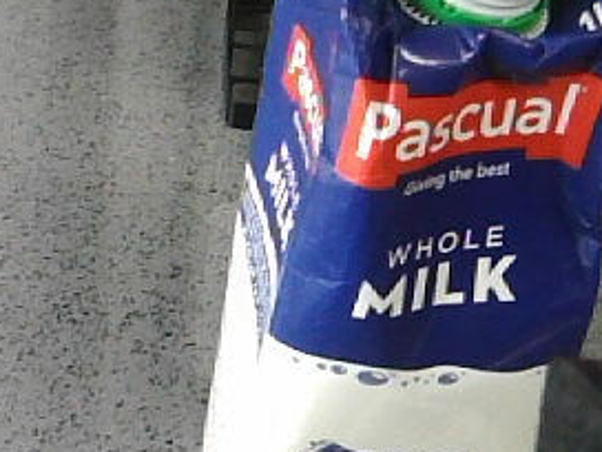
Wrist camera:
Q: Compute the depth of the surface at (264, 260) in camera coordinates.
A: approximately 9.9 inches
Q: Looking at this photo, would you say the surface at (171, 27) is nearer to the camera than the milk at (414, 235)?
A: nope
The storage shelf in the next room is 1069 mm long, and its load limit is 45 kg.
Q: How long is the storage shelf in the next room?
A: 1069 mm
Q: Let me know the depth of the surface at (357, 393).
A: approximately 9.1 inches
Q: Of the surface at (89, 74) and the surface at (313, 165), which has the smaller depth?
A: the surface at (313, 165)
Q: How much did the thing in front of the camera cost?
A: I can't tell its price from the photo.
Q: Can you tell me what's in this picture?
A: A blue and white carton of Pascual whole milk with a green cap is seen close up against a speckled grey surface.
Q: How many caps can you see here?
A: There is one cap in view.
